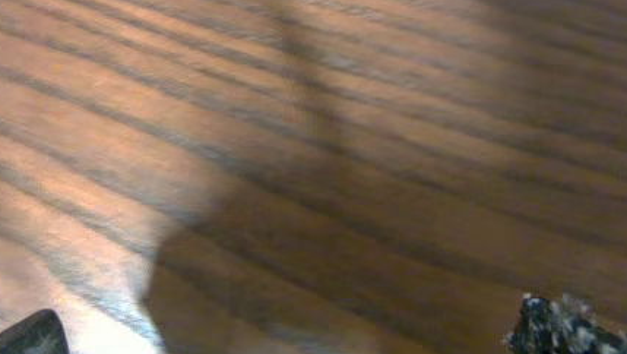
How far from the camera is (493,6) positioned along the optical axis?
0.125m

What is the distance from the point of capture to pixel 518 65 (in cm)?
12.3

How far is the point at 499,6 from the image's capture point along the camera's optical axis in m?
0.125

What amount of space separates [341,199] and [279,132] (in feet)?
0.077

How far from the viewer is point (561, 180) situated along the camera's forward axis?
0.391 feet

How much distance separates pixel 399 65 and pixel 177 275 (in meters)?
0.079

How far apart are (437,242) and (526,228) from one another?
0.84 inches

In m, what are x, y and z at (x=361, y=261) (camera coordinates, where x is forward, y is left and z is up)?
(0.119, -0.012, -0.021)

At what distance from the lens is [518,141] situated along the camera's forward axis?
121mm

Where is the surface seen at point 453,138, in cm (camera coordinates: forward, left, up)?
(12.2, -3.5, 1.0)

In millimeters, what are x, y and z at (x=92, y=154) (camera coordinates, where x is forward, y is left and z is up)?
(125, 60, 6)

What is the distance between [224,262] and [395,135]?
54 mm

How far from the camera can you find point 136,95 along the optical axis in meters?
0.127

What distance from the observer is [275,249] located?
0.394 feet

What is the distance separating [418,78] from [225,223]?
0.062 metres

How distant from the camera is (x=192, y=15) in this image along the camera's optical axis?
0.129 meters

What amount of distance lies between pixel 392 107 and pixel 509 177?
33 millimetres

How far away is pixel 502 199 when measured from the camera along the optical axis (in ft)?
0.391
